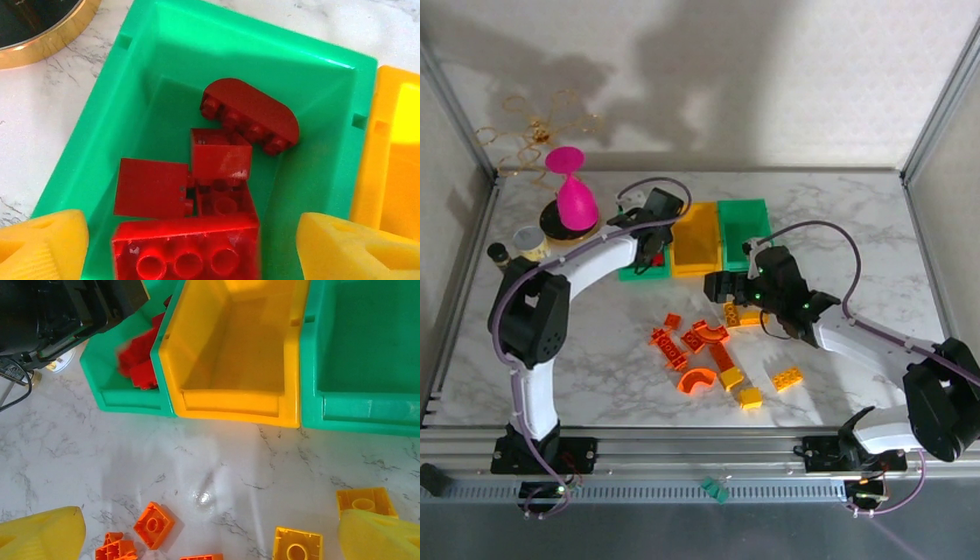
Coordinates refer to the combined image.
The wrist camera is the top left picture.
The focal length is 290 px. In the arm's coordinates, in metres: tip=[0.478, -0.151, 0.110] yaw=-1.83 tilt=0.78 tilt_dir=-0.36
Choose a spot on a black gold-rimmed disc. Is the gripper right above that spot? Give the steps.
Black gold-rimmed disc: pixel (23, 0)
Going straight down, the gripper lands at: (181, 221)
Gap right in the image: about -0.113 m
Gap up in the image: about 0.145 m
Image right, in the arm's axes = (cos(yaw), sin(yaw)) = (cos(-1.83), sin(-1.83)) = (-0.256, -0.967)
Image up, in the arm's axes = (-sin(yaw), cos(yaw)) = (0.967, -0.256)
Move = gap right * image right + gap up * image up = -0.113 * (-0.256, -0.967) + 0.145 * (0.967, -0.256) = (0.169, 0.072) m
Target = tip + move = (0.478, -0.151) + (0.169, 0.072) = (0.647, -0.079) m
Length of the move = sqrt(0.169^2 + 0.072^2) = 0.184 m
Lined up (within 0.02 m)? 0.184 >= 0.02, so no
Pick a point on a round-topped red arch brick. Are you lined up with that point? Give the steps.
Round-topped red arch brick: pixel (249, 113)
Going straight down, the gripper lands at: (181, 221)
Gap right in the image: about 0.038 m
Gap up in the image: about 0.063 m
Image right, in the arm's axes = (cos(yaw), sin(yaw)) = (cos(-1.83), sin(-1.83)) = (-0.256, -0.967)
Image up, in the arm's axes = (-sin(yaw), cos(yaw)) = (0.967, -0.256)
Move = gap right * image right + gap up * image up = 0.038 * (-0.256, -0.967) + 0.063 * (0.967, -0.256) = (0.051, -0.053) m
Target = tip + move = (0.478, -0.151) + (0.051, -0.053) = (0.529, -0.204) m
Length of the move = sqrt(0.051^2 + (-0.053)^2) = 0.074 m
Lined up (within 0.02 m)? 0.074 >= 0.02, so no
